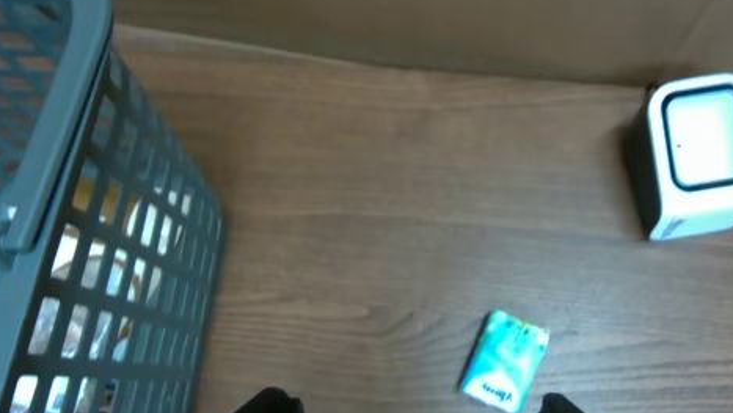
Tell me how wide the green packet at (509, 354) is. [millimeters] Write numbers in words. fifty-one millimetres
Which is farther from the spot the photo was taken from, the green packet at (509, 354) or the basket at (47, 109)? the green packet
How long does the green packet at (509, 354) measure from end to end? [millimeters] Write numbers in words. seventy-five millimetres
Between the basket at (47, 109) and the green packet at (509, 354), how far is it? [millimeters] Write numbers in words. three hundred forty-seven millimetres
